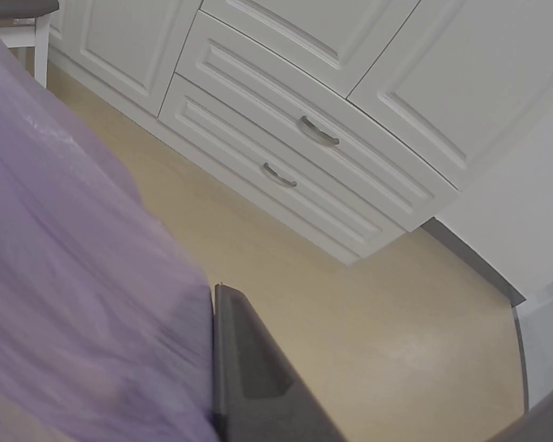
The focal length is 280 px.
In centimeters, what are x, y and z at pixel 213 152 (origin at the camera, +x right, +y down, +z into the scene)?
(-18.1, -19.6, 77.9)

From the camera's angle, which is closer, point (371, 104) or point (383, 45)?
point (383, 45)

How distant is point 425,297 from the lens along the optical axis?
3.979ft

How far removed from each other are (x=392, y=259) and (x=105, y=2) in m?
1.393

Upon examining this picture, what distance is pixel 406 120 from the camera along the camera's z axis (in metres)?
0.600

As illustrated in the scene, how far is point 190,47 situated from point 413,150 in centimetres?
59.9

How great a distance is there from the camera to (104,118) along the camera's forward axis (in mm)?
720

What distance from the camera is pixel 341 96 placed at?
1.927 ft

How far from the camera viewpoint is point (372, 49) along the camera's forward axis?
504 mm

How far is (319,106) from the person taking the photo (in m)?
0.611

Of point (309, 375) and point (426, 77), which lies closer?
point (426, 77)

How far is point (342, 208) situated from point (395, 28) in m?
0.491

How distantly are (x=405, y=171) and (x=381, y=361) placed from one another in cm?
59.6

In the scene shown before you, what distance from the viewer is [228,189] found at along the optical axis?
2.877 feet

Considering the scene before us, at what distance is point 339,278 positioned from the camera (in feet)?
3.148

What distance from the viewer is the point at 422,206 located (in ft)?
2.461

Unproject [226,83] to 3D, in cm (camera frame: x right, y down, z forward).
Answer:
(-11.2, -33.2, 61.0)

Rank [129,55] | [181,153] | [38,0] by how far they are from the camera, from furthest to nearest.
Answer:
1. [181,153]
2. [129,55]
3. [38,0]

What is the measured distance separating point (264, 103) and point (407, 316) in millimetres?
951

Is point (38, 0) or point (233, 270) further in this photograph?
point (233, 270)

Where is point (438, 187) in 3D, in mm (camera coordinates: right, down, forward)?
(426, -69, 699)

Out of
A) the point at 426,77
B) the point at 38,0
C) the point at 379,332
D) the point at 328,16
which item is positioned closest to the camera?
the point at 38,0

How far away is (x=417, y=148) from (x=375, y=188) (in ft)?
0.496
